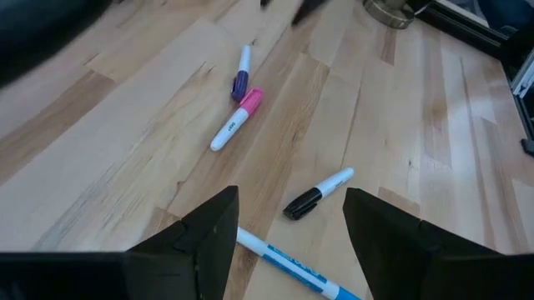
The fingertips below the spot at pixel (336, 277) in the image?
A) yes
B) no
B
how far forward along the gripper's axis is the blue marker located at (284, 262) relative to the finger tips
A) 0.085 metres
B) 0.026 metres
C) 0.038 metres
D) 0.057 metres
D
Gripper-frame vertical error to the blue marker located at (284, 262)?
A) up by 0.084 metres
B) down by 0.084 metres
B
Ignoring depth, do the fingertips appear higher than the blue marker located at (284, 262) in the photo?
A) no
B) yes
B
